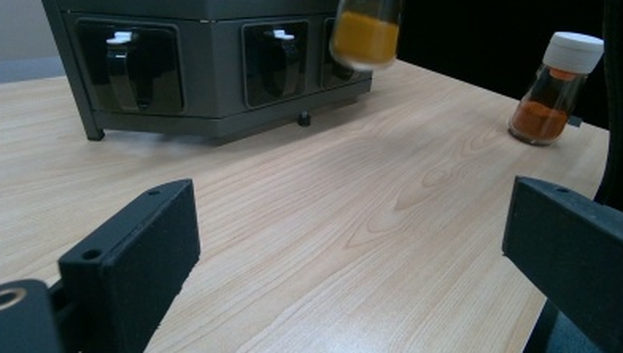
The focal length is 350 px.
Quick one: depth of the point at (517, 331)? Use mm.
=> About 226 mm.
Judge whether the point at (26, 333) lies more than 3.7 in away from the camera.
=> no
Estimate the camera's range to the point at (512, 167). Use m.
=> 0.428 m, roughly.
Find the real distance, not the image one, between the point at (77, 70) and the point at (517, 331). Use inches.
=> It comes to 16.9 in.
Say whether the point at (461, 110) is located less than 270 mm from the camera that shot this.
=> no
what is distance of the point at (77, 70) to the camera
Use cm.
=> 33.1 cm from the camera.
